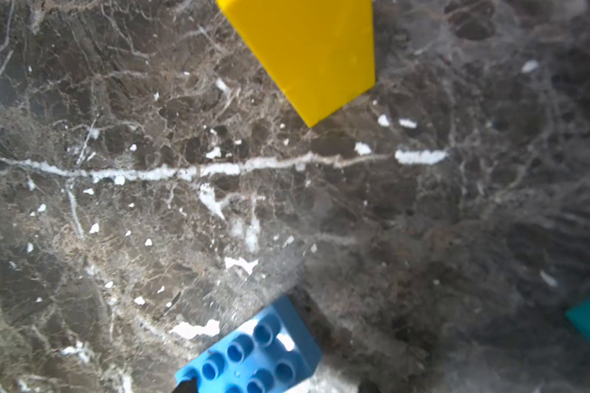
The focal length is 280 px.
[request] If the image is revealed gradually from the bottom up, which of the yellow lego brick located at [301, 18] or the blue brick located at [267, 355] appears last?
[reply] the yellow lego brick
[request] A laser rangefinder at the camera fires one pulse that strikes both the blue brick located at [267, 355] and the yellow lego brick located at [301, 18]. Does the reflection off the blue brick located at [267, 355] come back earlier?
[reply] no
